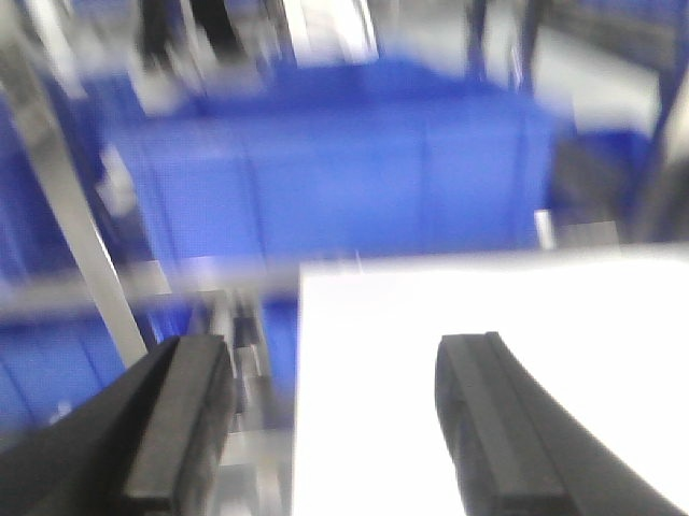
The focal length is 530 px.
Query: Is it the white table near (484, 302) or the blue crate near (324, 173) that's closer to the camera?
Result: It looks like the white table is nearer.
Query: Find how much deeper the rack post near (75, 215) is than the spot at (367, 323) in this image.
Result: Around 97 millimetres, I think.
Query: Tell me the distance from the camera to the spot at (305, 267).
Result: Maybe 608 millimetres.
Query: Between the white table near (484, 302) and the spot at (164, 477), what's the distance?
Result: Straight line: 423 millimetres.
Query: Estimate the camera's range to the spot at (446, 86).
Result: 852 millimetres, roughly.
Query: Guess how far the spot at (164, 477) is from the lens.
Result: 80 millimetres or so.
